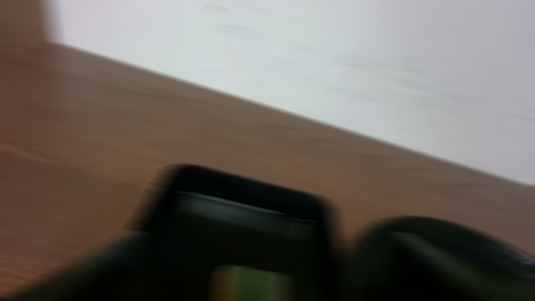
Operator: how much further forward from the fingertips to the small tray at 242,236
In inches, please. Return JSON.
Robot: {"value_in": 6.1}
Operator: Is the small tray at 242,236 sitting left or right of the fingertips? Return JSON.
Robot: {"value": "left"}
